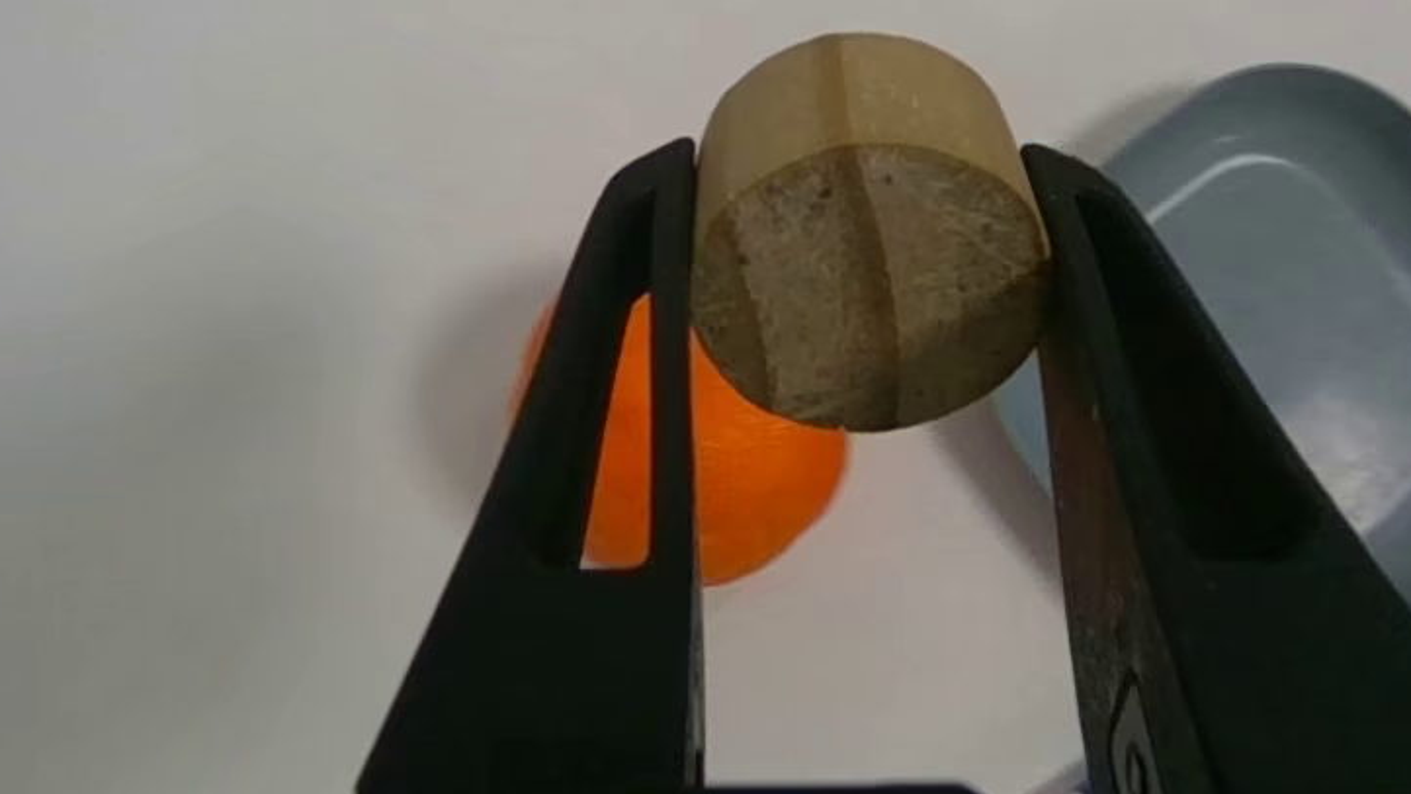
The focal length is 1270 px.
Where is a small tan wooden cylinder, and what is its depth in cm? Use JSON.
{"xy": [868, 272], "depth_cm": 10.7}
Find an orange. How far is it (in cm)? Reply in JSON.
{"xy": [772, 464], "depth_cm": 25.0}
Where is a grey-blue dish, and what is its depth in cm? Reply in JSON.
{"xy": [1388, 302], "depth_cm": 32.2}
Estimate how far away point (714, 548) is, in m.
0.255
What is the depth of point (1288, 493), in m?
0.081
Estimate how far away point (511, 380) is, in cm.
31.6
